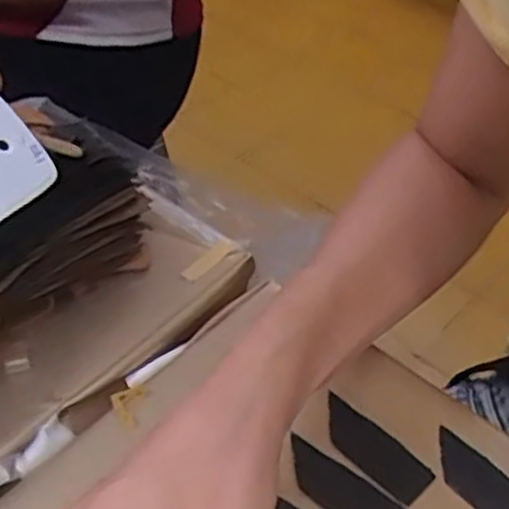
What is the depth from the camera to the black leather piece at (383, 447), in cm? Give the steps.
Edge pixels: (328, 399), (431, 482)
Actual size across the view ~ 6.2 cm
Size in the image = sqrt((431 - 328)**2 + (482 - 399)**2) = 132 px
Focal length ~ 780 px
Distance = focal length * actual size / size in the image = 780 * 6.2 / 132 = 36.6 cm
